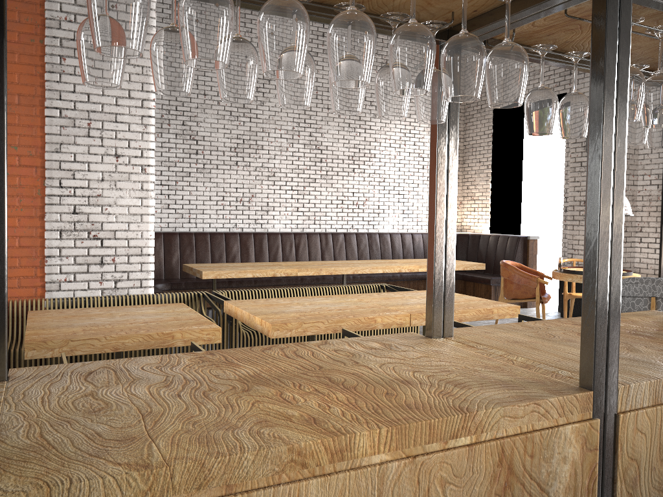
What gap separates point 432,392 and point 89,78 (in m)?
0.97

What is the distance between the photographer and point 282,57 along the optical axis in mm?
1051

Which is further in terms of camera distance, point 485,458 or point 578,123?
point 578,123

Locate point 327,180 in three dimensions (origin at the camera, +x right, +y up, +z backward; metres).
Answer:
(-0.07, 0.93, -9.59)

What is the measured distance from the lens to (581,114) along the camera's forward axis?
1.81 metres

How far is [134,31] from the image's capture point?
934 millimetres

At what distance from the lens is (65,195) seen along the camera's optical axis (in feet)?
15.0

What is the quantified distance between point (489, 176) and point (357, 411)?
966 centimetres

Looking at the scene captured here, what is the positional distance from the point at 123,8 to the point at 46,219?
13.4 ft

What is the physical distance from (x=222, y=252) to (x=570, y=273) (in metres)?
4.64

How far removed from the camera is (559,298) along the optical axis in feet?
28.9

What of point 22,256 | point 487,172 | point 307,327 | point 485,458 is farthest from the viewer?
point 487,172

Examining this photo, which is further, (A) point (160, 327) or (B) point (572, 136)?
(A) point (160, 327)

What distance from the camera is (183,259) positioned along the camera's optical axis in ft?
26.3

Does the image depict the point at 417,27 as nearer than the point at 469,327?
Yes

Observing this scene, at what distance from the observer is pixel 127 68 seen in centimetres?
474

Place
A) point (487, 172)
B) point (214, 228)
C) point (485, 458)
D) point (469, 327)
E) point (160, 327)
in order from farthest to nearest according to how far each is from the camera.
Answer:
point (487, 172), point (214, 228), point (160, 327), point (469, 327), point (485, 458)

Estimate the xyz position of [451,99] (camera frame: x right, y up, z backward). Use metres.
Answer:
(0.28, 0.32, -1.32)

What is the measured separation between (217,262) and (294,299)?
4.00m

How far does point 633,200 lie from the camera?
767 cm

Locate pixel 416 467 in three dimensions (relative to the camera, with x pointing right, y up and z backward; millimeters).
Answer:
(154, -417, -1038)

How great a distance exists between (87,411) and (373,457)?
0.54 meters

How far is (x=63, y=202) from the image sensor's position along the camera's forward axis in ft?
15.0
